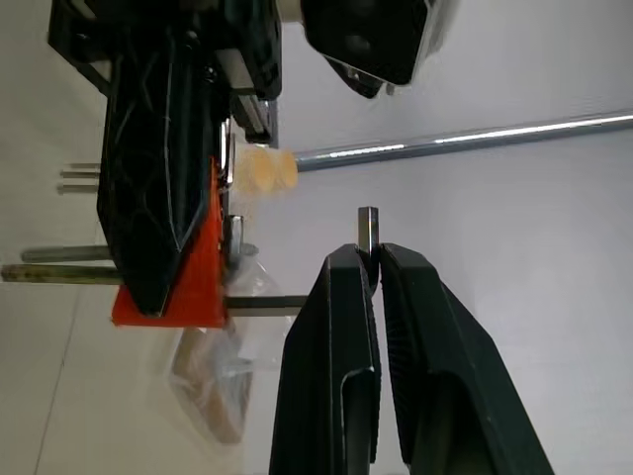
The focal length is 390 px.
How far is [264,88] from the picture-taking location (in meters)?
0.127

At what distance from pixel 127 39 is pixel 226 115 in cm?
3.8

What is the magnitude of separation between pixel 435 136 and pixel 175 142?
85.9cm

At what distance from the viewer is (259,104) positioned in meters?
0.145

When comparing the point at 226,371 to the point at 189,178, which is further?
the point at 226,371

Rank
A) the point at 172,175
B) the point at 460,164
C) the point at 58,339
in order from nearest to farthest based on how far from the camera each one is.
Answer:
the point at 172,175, the point at 58,339, the point at 460,164

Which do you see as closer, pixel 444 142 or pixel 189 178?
pixel 189 178

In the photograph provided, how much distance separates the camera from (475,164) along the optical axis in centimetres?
84.2

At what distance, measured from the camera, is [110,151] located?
8.7 centimetres

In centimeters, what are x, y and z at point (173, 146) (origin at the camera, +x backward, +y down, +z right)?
(-8.8, -2.0, -3.1)

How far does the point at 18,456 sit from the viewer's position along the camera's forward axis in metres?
0.220

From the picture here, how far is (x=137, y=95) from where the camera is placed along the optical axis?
0.088 m

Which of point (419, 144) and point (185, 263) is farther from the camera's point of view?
point (419, 144)

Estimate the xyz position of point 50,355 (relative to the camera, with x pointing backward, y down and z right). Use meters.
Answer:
(-0.253, 0.078, -0.172)

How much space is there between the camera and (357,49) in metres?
0.126

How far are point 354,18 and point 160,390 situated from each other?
1.198 feet

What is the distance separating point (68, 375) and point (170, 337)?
0.133m

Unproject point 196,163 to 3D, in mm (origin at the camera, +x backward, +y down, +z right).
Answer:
(-94, -18, -28)

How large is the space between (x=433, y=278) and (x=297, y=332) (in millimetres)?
29

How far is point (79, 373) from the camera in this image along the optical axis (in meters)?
0.274

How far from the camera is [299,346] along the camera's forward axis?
0.222 ft

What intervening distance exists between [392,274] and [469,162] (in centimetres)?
84.7

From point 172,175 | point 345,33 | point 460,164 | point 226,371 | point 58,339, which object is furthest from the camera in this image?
point 460,164
